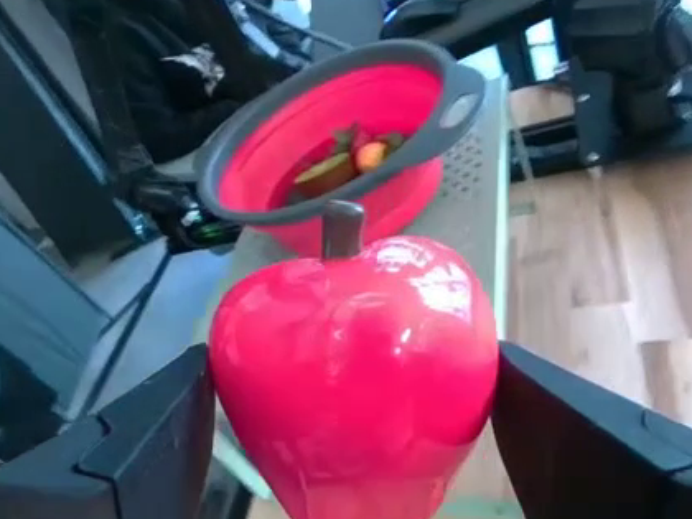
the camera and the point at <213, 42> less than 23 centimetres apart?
No.

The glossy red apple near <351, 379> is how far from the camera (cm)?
The glossy red apple near <351, 379> sits about 8.4 centimetres away.

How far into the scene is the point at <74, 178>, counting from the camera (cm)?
Depth: 267.7 centimetres.

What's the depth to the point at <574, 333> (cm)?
The point at <574, 333> sits about 45.3 centimetres away.

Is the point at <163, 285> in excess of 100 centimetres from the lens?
Yes.

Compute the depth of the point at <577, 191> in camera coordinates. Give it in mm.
I'd estimate 560 millimetres.

